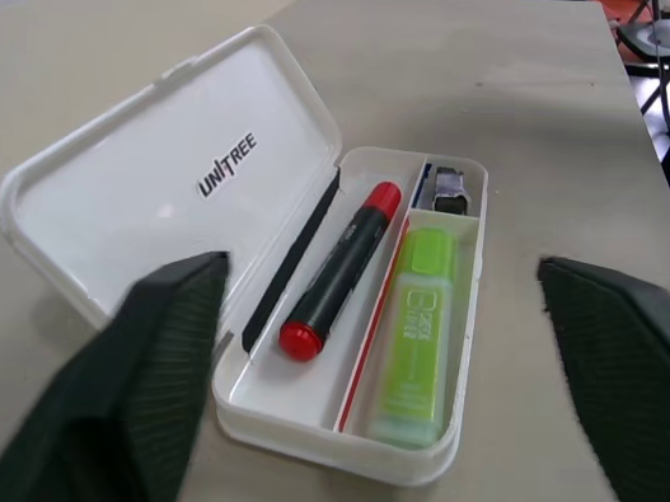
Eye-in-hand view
which of point (323, 122) and the marker located at (341, 268) does the camera see from farther away Point (323, 122).
What's the range from the camera to point (601, 29) (cm)? 55.7 centimetres.
Which of point (348, 383) and point (163, 291) is at the greater distance from the camera? Point (348, 383).
Check which of point (448, 261) and point (254, 470) is farther from the camera. Point (448, 261).
Quick one: depth of point (668, 253) (cm)? 25.1 centimetres.
How far is point (448, 261) to point (254, 470) (cm)? 12.4 centimetres.
